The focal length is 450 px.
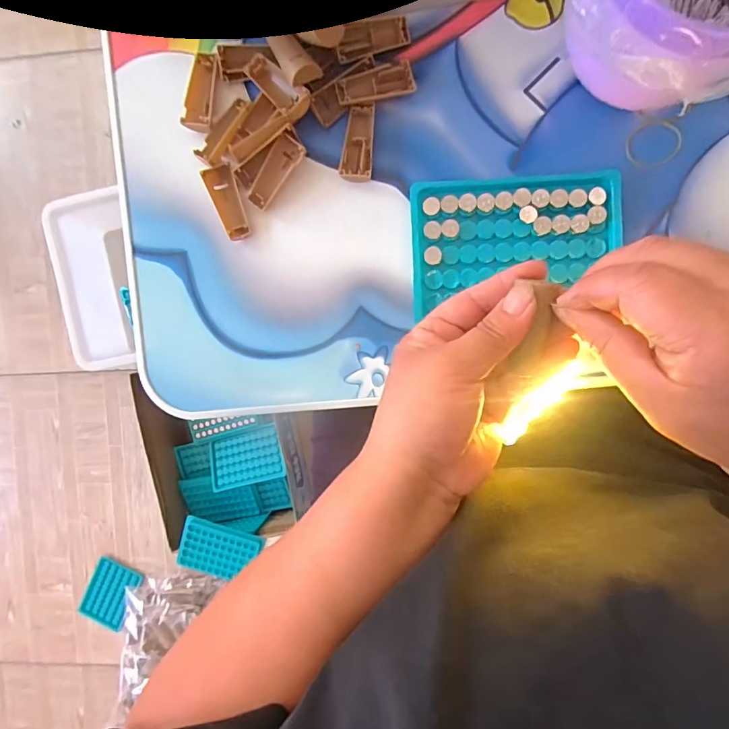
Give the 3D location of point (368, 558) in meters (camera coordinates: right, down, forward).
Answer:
(0.002, 0.094, 0.217)

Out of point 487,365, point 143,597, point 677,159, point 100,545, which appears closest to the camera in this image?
point 487,365

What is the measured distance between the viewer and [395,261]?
0.986 feet

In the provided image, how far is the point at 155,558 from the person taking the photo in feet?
2.962

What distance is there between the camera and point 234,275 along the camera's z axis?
0.316 metres

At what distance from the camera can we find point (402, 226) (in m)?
0.299

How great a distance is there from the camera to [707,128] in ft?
0.939

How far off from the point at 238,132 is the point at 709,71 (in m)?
0.264

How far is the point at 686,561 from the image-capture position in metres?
0.192

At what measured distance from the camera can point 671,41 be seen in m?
0.213

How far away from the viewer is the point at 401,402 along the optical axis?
222mm

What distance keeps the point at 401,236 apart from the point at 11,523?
41.23 inches

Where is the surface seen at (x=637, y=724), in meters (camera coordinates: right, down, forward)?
(0.090, 0.119, 0.149)

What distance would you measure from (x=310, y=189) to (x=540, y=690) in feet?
0.967

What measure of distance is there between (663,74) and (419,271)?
159 millimetres

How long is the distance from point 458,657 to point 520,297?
0.516 ft

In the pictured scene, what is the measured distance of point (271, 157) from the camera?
303 millimetres

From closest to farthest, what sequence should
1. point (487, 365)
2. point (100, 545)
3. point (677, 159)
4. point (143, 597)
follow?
1. point (487, 365)
2. point (677, 159)
3. point (143, 597)
4. point (100, 545)

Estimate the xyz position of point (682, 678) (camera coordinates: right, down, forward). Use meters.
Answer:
(0.111, 0.109, 0.157)

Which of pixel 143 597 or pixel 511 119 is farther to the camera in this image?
pixel 143 597

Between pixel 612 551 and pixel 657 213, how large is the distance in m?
0.216

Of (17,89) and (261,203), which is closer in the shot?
(261,203)
